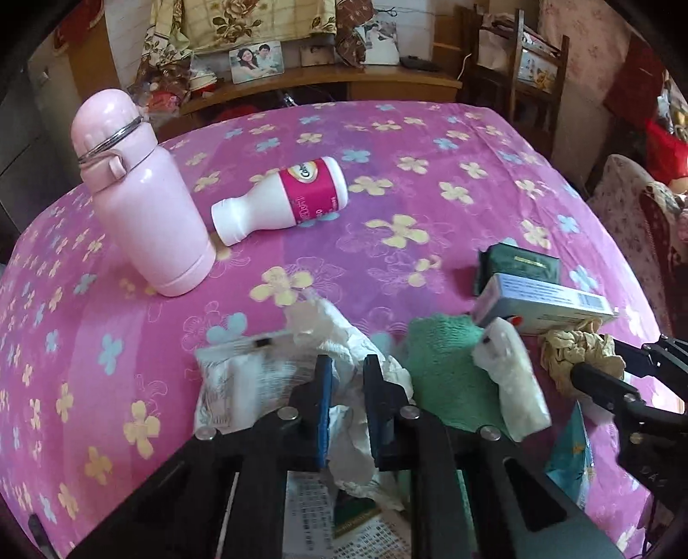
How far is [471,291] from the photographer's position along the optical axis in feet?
0.59

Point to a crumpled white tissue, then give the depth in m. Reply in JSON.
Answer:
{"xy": [344, 336], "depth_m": 0.123}

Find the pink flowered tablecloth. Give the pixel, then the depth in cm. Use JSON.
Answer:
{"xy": [387, 172], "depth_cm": 26.7}

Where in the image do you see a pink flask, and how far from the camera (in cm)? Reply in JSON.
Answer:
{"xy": [142, 207], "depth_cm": 12.0}

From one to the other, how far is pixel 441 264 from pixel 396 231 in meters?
0.05

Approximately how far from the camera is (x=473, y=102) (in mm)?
1061

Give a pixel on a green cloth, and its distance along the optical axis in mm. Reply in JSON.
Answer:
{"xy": [447, 366], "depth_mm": 118}

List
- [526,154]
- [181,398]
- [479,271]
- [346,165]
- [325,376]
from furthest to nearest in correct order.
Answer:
[526,154] > [346,165] > [479,271] > [181,398] > [325,376]

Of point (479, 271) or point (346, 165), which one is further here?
point (346, 165)

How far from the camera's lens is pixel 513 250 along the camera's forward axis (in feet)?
0.56

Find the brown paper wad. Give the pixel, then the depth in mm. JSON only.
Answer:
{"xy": [568, 348], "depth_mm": 119}

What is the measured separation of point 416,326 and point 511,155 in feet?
1.21

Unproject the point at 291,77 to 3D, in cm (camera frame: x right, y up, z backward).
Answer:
(-22.8, 95.6, -84.6)

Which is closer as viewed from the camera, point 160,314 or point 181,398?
point 181,398

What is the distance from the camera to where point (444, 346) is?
0.413ft

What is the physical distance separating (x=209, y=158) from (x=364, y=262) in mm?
307

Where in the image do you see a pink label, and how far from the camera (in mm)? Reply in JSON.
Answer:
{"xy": [313, 191], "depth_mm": 187}

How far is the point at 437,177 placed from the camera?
0.26 metres

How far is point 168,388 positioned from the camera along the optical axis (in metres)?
0.15

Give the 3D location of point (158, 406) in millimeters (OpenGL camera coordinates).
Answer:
(-129, -77, -139)

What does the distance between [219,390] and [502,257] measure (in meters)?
0.21

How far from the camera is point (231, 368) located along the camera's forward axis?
132mm

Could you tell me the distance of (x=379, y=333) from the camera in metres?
0.17
